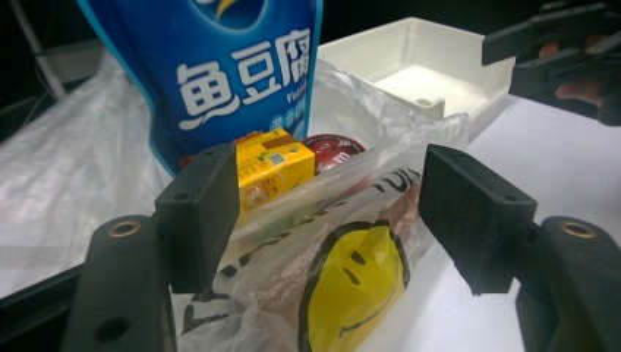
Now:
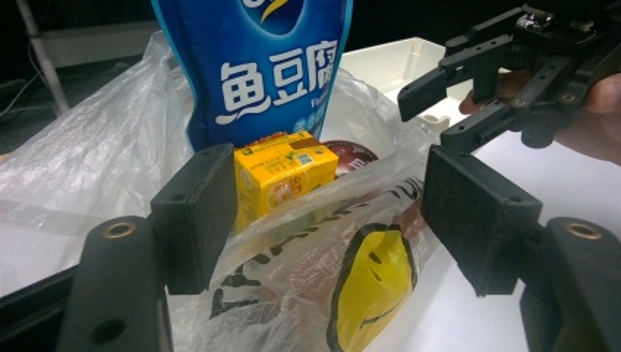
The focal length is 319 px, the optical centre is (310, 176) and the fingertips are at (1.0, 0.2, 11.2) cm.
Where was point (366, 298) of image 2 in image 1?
[343, 305]
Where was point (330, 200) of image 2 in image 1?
[305, 201]
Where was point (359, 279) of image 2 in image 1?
[331, 285]
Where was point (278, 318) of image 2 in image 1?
[239, 334]
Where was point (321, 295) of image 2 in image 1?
[285, 307]
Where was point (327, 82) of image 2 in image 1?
[303, 75]
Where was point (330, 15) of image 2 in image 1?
[298, 2]
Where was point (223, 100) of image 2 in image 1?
[184, 104]
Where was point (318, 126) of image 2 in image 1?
[301, 121]
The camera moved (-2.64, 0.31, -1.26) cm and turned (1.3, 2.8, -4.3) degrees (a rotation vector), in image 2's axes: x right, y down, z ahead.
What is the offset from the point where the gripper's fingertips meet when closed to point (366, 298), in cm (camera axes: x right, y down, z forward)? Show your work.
In image 1: (343, 305)
Lens distortion: small
With the camera's turn undone = (343, 305) rotated by (-1.3, -2.8, 4.3) degrees = (317, 315)
Parallax in x = 317 − 366 = -49 px
Pixels from centre = 317 − 310 = 7 px
Depth = (focal length × move right − pixels from centre × move ahead) ÷ parallax = (319 × (-2.64) − 7 × (-1.26)) ÷ (-49) = (-842.16 − (-8.82)) ÷ (-49) = -833.34 ÷ (-49) = 17.0 cm
Right of the camera = (x − centre x) × depth ÷ focal length = (366 − 310) × 17.0 ÷ 319 = 3.0 cm
Down from the camera = (y − centre y) × depth ÷ focal length = (298 − 176) × 17.0 ÷ 319 = 6.5 cm
From the fingertips = (right, down, depth) − fingertips = (3.0, 6.5, 17.0) − (1.0, 0.2, 11.2) = (2.0, 6.3, 5.8) cm
Would the fingertips close on that exact spot? no
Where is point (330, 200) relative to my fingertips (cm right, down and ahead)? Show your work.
In image 1: (305, 201)
Lens distortion: small
With the camera's turn undone = (305, 201) rotated by (-1.3, -2.8, 4.3) degrees = (287, 207)
Parallax in x = 287 − 330 = -43 px
Pixels from centre = 287 − 310 = -23 px
Depth = (focal length × move right − pixels from centre × move ahead) ÷ parallax = (319 × (-2.64) − (-23) × (-1.26)) ÷ (-43) = (-842.16 − 28.98) ÷ (-43) = -871.14 ÷ (-43) = 20.3 cm
Right of the camera = (x − centre x) × depth ÷ focal length = (330 − 310) × 20.3 ÷ 319 = 1.3 cm
Down from the camera = (y − centre y) × depth ÷ focal length = (200 − 176) × 20.3 ÷ 319 = 1.5 cm
From the fingertips = (right, down, depth) − fingertips = (1.3, 1.5, 20.3) − (1.0, 0.2, 11.2) = (0.3, 1.3, 9.1) cm
Would the fingertips close on that exact spot? no
